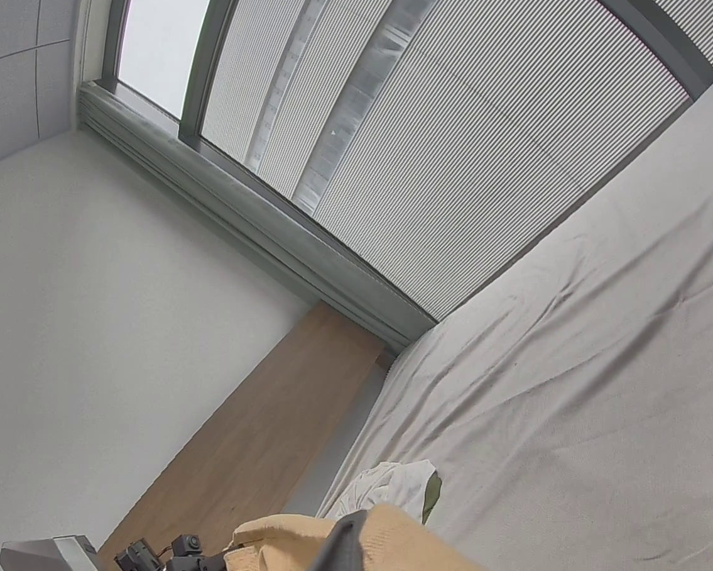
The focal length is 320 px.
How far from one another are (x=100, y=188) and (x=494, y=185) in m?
1.915

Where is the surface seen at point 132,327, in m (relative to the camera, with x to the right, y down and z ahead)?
(-0.902, 0.137, 1.160)

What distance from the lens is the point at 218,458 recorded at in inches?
37.32

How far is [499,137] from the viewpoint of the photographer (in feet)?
3.395

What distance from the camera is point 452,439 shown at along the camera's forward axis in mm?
592

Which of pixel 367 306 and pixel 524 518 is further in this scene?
pixel 367 306

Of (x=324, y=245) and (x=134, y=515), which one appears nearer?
(x=134, y=515)

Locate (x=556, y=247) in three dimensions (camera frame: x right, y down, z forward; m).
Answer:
(0.560, -0.124, 0.835)

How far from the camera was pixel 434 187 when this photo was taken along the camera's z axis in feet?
4.041

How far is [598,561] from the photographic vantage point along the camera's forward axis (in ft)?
0.612

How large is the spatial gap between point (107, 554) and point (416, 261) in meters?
1.555

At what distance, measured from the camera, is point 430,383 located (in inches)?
35.37

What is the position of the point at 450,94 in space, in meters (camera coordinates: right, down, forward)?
(0.312, -0.670, 1.047)

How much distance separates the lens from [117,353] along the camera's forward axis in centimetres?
106.5

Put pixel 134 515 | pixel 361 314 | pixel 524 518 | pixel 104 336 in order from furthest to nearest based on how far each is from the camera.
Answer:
pixel 361 314
pixel 104 336
pixel 134 515
pixel 524 518

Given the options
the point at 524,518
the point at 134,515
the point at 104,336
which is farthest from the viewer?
the point at 104,336

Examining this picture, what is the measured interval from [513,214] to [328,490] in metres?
1.215

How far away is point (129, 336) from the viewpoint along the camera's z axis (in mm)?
1128

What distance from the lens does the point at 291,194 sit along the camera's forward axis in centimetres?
157.3

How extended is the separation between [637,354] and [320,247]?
4.122 ft

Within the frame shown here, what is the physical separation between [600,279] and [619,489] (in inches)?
16.82

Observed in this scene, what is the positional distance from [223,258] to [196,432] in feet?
2.929
